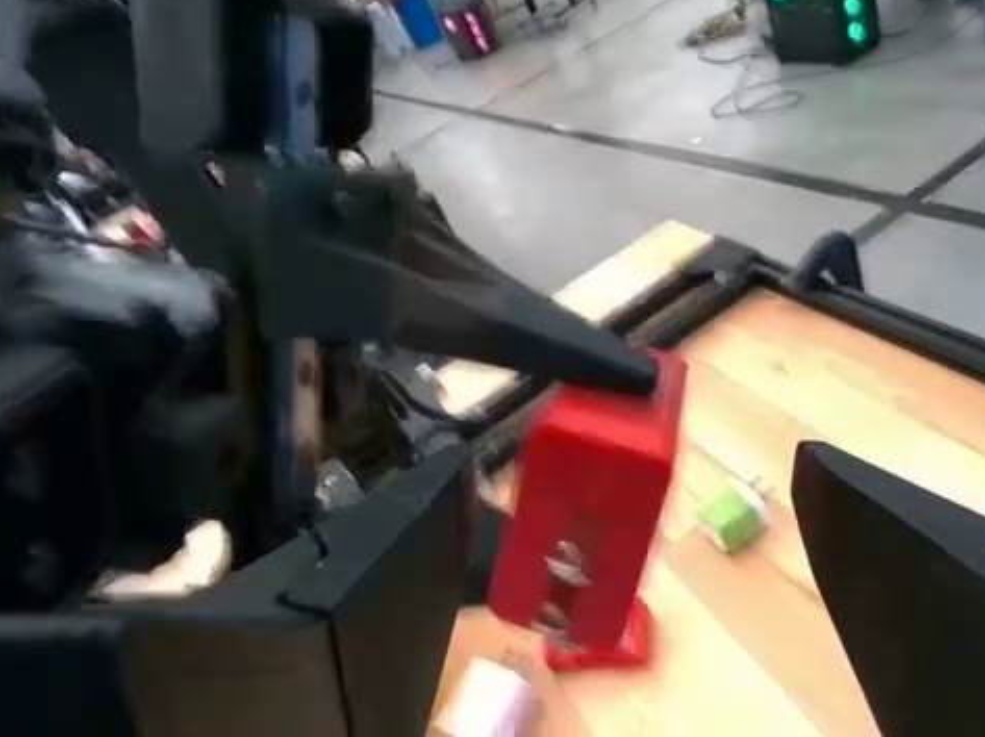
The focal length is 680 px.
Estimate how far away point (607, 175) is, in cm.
315.3
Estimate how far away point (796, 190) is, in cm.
243.4
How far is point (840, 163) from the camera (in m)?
2.46
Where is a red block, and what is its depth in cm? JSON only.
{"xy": [602, 438], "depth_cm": 11.9}
